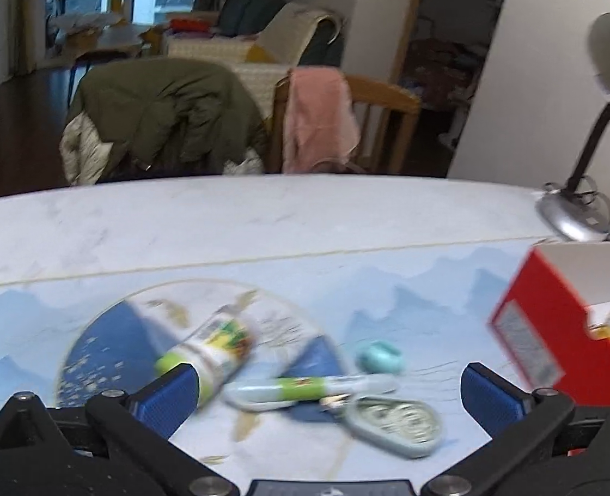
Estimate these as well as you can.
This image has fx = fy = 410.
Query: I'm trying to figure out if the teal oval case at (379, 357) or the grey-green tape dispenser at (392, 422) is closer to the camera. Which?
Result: The grey-green tape dispenser.
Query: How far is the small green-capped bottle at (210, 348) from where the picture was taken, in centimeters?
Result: 28.5 cm.
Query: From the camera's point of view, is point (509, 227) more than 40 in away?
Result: No.
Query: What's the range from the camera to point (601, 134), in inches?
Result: 22.8 in.
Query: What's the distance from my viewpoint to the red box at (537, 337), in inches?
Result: 13.3 in.
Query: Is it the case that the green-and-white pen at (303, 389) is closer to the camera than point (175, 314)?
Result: Yes.
